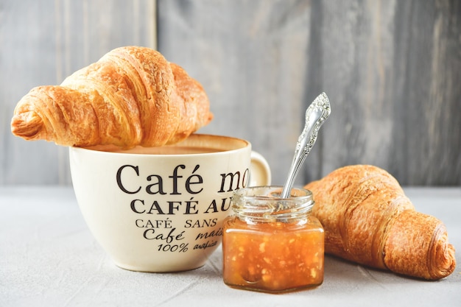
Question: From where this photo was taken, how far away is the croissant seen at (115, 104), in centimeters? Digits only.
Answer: 62.6

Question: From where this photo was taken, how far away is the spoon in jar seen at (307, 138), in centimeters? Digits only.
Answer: 64.4

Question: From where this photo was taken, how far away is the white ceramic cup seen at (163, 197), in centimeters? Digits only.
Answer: 61.9

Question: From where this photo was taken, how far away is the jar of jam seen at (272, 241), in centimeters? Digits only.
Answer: 59.2

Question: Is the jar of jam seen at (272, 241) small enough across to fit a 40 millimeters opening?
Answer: No.

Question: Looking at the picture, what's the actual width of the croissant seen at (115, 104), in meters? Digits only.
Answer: 0.063

